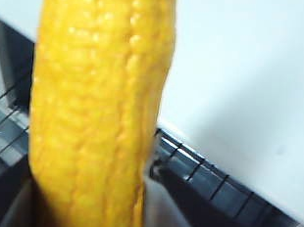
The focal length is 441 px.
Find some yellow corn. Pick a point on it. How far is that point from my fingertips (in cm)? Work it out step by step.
Where the fingertips would meet: at (90, 165), depth ≈ 13.4 cm
Yellow corn: at (103, 72), depth ≈ 10.0 cm
Ahead = object depth - fingertip depth = 10.0 - 13.4 = -3.4 cm
Right of the fingertips ≈ 0.3 cm
Down from the fingertips ≈ -2.8 cm
Distance = sqrt(ahead^2 + right^2 + down^2) = sqrt((-3.4)^2 + 0.3^2 + (-2.8)^2) = 4.4 cm
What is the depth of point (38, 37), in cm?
10.8
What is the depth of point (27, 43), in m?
0.41
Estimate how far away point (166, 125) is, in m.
0.26
